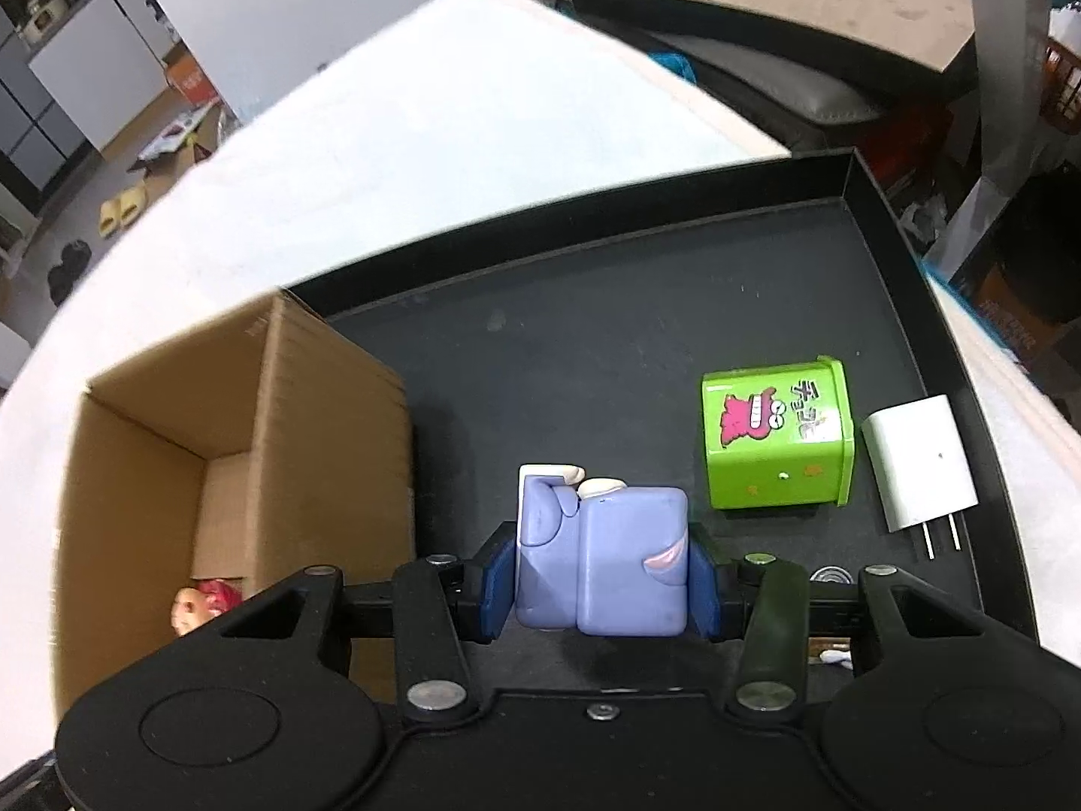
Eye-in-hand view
Input: In which horizontal direction must the cardboard box at (284, 467) be translated to be centred in the frame?
A. left B. right
Output: B
Input: Robot gripper fingers open to 21 millimeters: is the small multi-figure toy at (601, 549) narrow enough to fit between them?
A. Yes B. No
Output: B
Input: To put the small multi-figure toy where the green cube at (776, 427) is, should it go right or left in the photo?
A. right B. left
Output: A
Input: Suppose the white adapter doesn't move. Would the small multi-figure toy have to travel farther from the camera or closer to the camera to reach it?
A. closer B. farther
Output: B
Input: quick one: does the white adapter move right or left to get to the cardboard box at (284, 467)?
A. left B. right
Output: A
Input: Determine whether the small multi-figure toy is down or up from the green cube at (776, 427) in the image.
A. up B. down
Output: B
